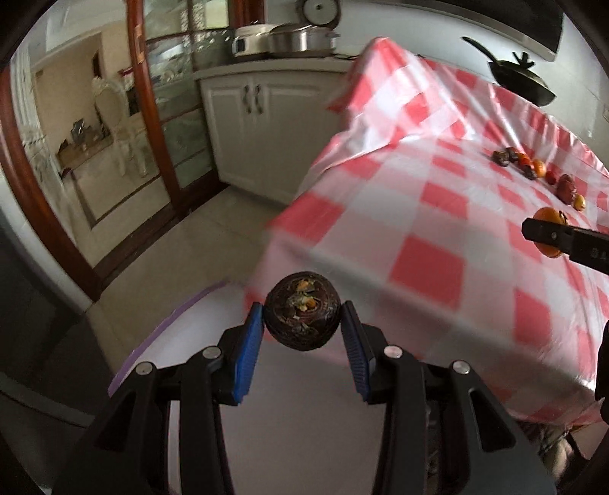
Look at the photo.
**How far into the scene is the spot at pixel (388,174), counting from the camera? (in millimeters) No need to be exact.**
About 244 millimetres.

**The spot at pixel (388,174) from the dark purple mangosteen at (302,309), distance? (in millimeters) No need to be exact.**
Close to 202 millimetres.

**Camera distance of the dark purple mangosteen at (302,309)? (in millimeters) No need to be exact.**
Roughly 108 millimetres from the viewpoint.

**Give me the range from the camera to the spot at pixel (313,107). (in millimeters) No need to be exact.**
Around 708 millimetres.

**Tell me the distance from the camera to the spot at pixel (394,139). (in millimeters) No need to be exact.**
It's about 294 millimetres away.

